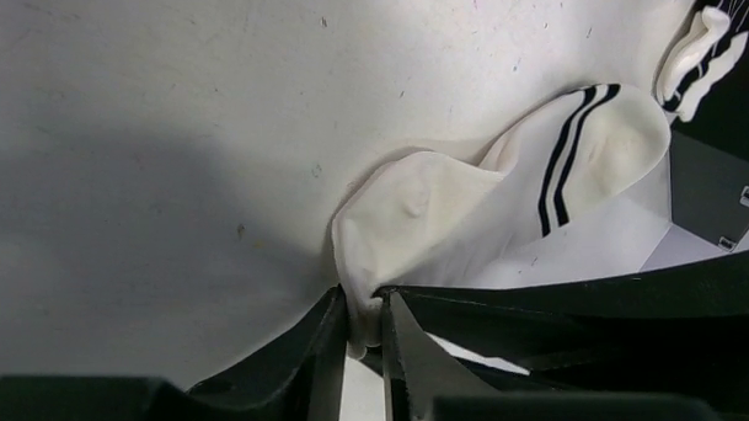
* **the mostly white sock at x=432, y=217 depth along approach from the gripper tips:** 2.8 centimetres.
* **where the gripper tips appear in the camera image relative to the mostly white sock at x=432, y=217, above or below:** Below.
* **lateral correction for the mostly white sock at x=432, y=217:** Right.
